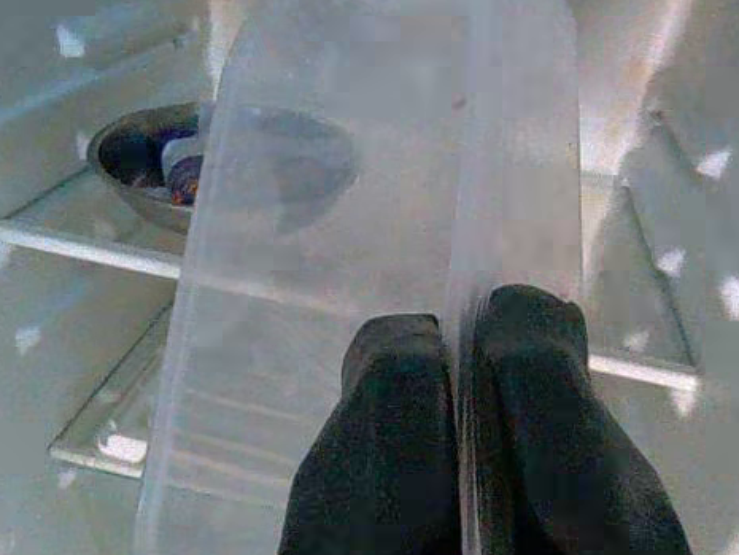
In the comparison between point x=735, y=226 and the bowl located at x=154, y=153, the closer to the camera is point x=735, y=226.
